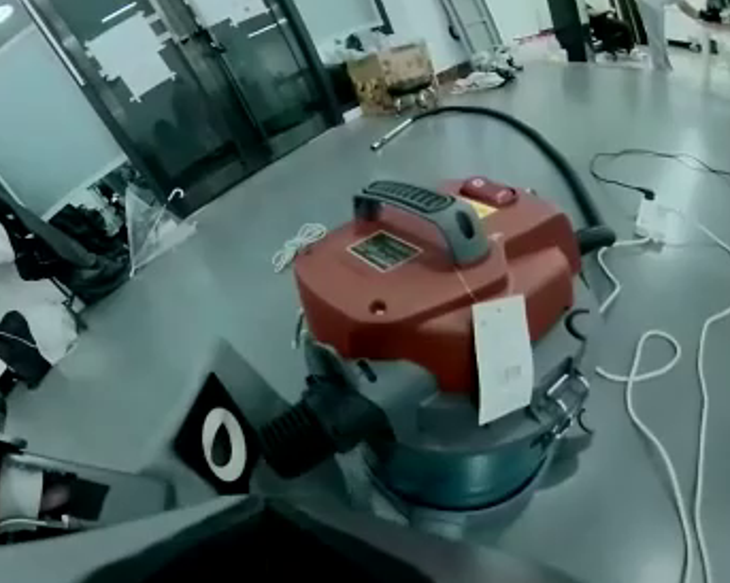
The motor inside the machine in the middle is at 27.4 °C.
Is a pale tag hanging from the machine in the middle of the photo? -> Yes, a pale tag hangs from the front of the machine.
Check: point [516, 347] nearer than 0.45 ft to camera? (yes/no) -> No.
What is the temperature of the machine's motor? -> 27.4 °C
Compared with point [39, 141], is point [273, 139] closer to the camera? (yes/no) -> No.
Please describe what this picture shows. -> A vacuum cleaner with a red top and a grey handle stands on a grey floor, with white cords to its right and glass doors and a cardboard box behind it.
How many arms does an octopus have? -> An octopus has eight arms.
Camera-to-point [396, 320] range? Measure in feet. -> 0.7 ft.
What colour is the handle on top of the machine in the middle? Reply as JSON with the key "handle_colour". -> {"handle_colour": "grey"}
what depth is the vacuum at pixel [448, 307] at
Measure in feet. -> 0.7 ft.
